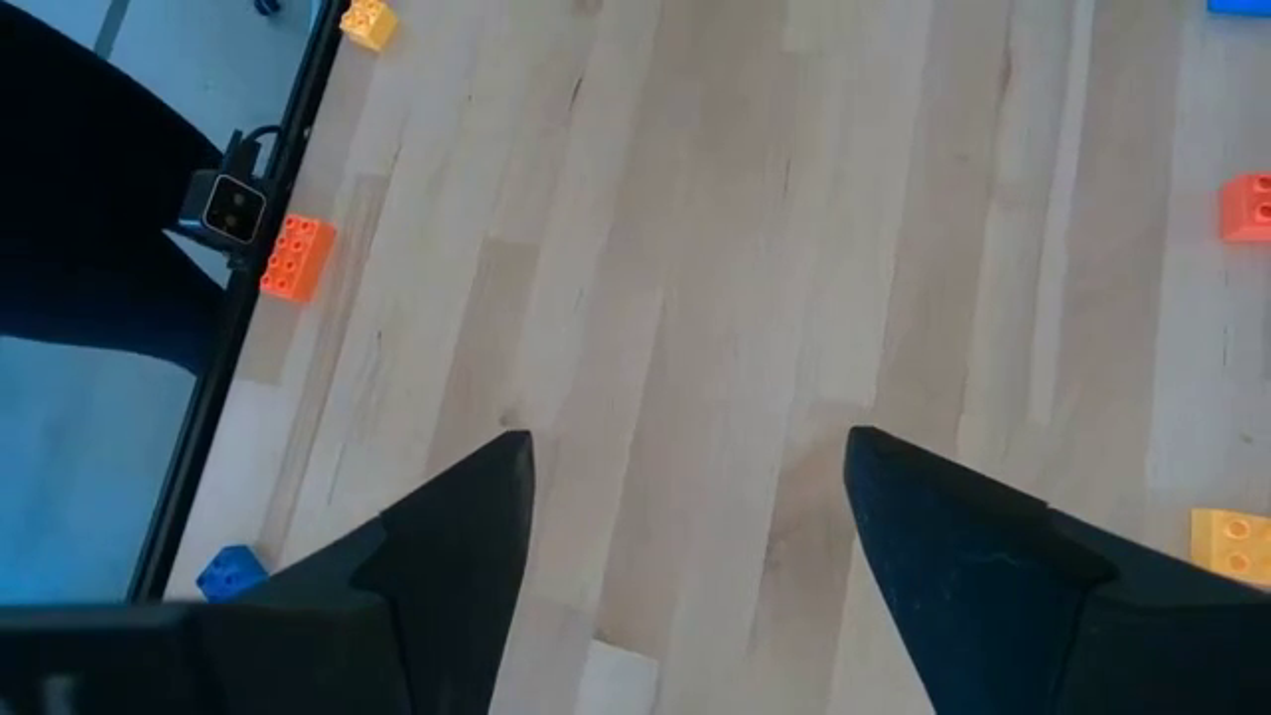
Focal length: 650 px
Ranking the objects by how close they appear to the image's bottom edge, closest first, does the yellow block at <1228, 533> rank above the orange-red block at <306, 239>?
Yes.

Leave the rightmost of the two items and take the other. Which one gets taken, the yellow block at <1228, 533> or the orange-red block at <306, 239>?
The orange-red block.

If this photo were flipped vertically, top to bottom, would the yellow block at <1228, 533> be on the left or right side of the blue block at <235, 572>?
Right.

If a horizontal line swept up the image from its bottom edge, which would it touch first, the orange-red block at <306, 239> or the yellow block at <1228, 533>?
The yellow block.

After the wrist spins the camera 360 degrees about its viewing axis, where does the blue block at <235, 572> appear, left or right?
Left.

